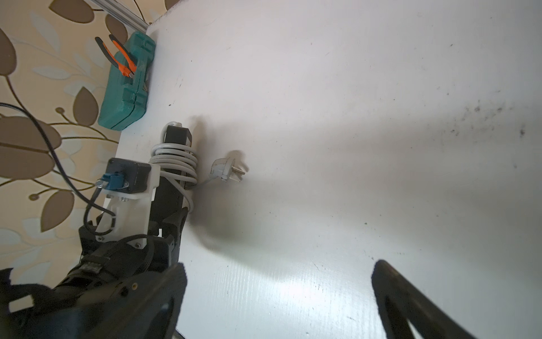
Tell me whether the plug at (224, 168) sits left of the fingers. Yes.
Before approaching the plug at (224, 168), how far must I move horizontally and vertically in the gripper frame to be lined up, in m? Left 0.074 m, down 0.037 m.
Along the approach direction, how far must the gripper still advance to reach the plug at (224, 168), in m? 0.182 m.
